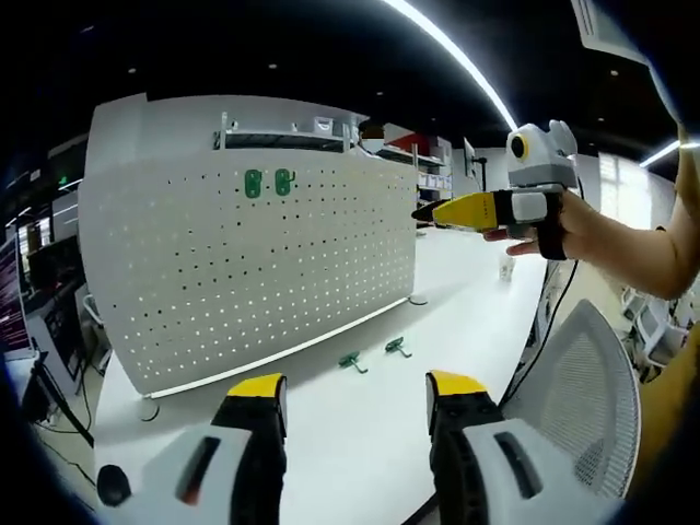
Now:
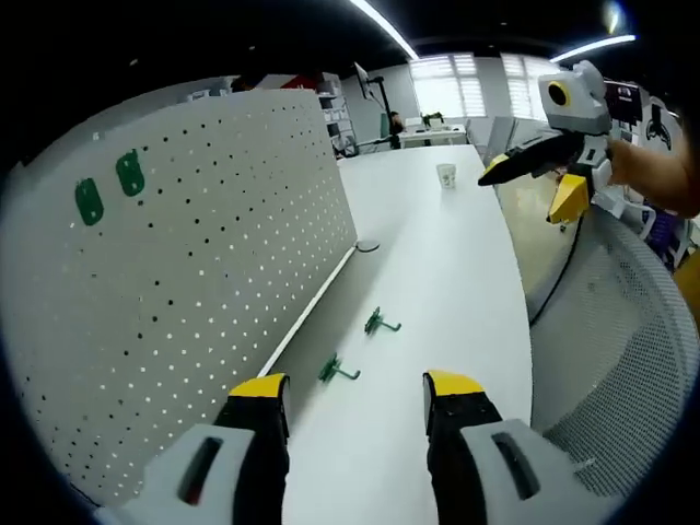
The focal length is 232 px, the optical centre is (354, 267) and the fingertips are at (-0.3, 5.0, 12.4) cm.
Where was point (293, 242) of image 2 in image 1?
[356, 274]
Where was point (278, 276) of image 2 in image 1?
[334, 292]
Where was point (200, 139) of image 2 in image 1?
[329, 180]
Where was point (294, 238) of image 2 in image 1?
[357, 273]
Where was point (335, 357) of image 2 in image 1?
[357, 354]
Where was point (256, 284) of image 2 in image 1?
[317, 289]
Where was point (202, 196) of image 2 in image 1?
[319, 216]
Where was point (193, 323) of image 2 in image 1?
[253, 293]
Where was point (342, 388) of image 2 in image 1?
[351, 375]
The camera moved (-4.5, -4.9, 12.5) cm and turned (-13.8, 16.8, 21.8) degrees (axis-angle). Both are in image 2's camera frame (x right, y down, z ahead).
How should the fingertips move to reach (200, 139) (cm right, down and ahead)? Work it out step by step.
Same point in image 1: (329, 180)
Lens distortion: too large to triangulate
Depth ≈ 18.7 cm
Right of the camera ≈ -17.3 cm
Down from the camera ≈ -14.4 cm
Offset = (right, down, depth) - fingertips = (-17.3, -14.4, 18.7) - (-0.3, 5.0, 12.4) = (-17.0, -19.4, 6.3) cm
Between the fingers? no
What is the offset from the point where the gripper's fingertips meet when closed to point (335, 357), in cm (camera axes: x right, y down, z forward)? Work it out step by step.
Same point in image 1: (357, 354)
Lens distortion: small
With the camera's turn undone = (357, 354) rotated by (13.8, -16.8, -21.8) degrees = (312, 302)
Disparity in y = 302 - 357 = -55 px
Pixels from centre = 302 - 267 = 35 px
Depth = (focal length × move down - pixels from centre × move ahead) / disparity = (232 × (-4.9) - 35 × 12.5) / (-55) = (-1136.8 - 437.5) / (-55) = -1574.3 / (-55) = 28.6 cm
Right of the camera ≈ -2.5 cm
Down from the camera ≈ 11.8 cm
Offset = (right, down, depth) - fingertips = (-2.5, 11.8, 28.6) - (-0.3, 5.0, 12.4) = (-2.2, 6.8, 16.2) cm
Between the fingers? no
